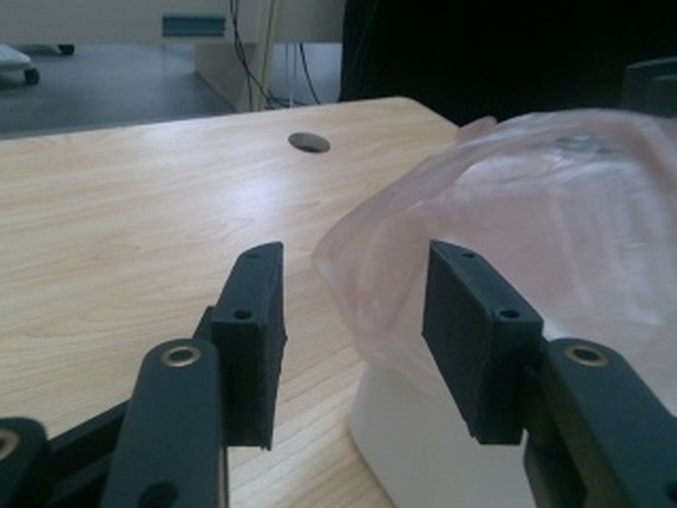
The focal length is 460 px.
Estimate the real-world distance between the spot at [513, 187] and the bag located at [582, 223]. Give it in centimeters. 2.5 centimeters
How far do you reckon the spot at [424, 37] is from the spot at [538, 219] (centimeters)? 129.7 centimeters
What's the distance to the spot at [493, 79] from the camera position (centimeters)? 113.7 centimeters
